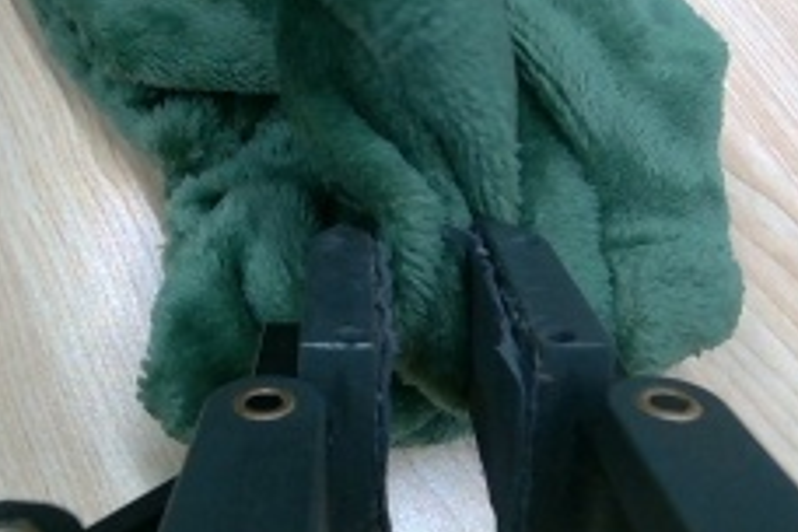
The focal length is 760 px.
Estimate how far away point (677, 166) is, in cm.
14.8
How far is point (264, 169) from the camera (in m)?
0.131
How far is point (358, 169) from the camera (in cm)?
10.8
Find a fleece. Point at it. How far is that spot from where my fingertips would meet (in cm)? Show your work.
Where the fingertips would meet: pixel (419, 278), depth ≈ 11.2 cm
Fleece: pixel (404, 54), depth ≈ 10.2 cm
Ahead = object depth - fingertip depth = 10.2 - 11.2 = -1.0 cm
Right of the fingertips ≈ -0.3 cm
Down from the fingertips ≈ -3.1 cm
Straight-line distance = √(ahead² + right² + down²) = √((-1.0)² + (-0.3)² + (-3.1)²) = 3.3 cm
